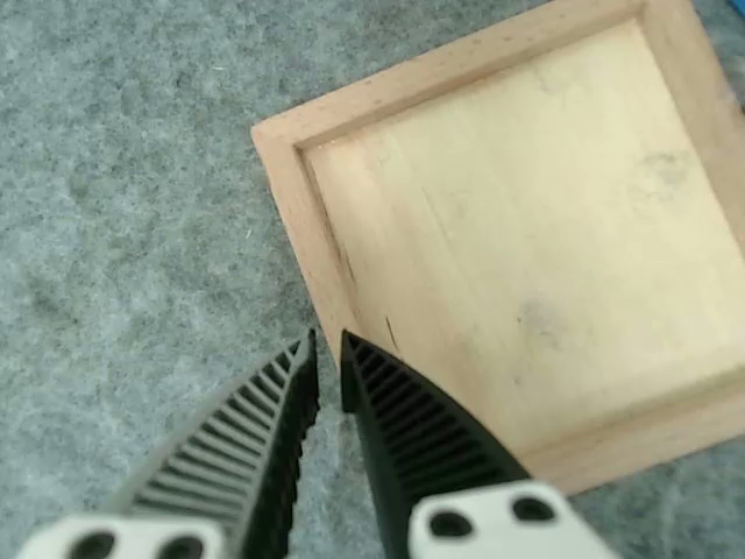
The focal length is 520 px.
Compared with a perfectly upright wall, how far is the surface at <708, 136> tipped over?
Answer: 44 deg
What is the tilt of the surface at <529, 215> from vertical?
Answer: 89 deg
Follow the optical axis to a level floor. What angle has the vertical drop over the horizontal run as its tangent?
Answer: 83 deg
